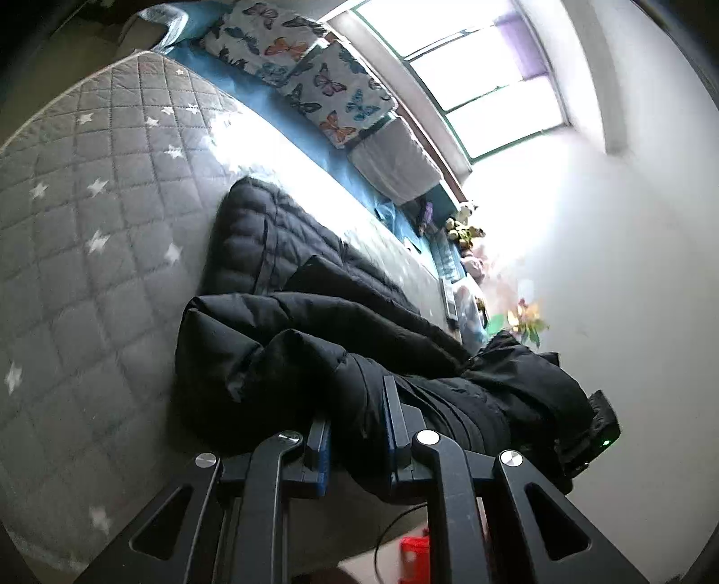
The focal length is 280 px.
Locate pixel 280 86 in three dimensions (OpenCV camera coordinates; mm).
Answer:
(-518, -1487, 1352)

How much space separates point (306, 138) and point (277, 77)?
548 millimetres

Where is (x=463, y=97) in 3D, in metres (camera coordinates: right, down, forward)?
(1.298, -2.597, 2.480)

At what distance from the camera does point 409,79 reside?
6.952 feet

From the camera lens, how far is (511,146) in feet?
9.874

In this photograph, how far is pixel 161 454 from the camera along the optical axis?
0.188 meters

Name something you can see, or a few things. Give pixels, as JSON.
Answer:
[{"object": "black jacket", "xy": [287, 359]}, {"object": "window", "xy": [485, 67]}, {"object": "grey starred mattress", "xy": [90, 202]}]

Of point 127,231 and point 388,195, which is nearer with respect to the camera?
point 127,231

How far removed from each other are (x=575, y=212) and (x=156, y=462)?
10.851 feet

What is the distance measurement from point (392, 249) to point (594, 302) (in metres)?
2.077

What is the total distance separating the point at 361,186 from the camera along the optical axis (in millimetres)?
1943

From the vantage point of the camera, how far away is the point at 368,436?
0.326 feet

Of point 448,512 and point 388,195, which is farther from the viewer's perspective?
point 388,195

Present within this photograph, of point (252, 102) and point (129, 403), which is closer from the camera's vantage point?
point (129, 403)

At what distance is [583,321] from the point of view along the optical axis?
174.7cm

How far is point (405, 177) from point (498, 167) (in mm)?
1849

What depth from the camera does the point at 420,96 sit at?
2.301 metres

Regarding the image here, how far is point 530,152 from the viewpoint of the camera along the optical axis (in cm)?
276.4
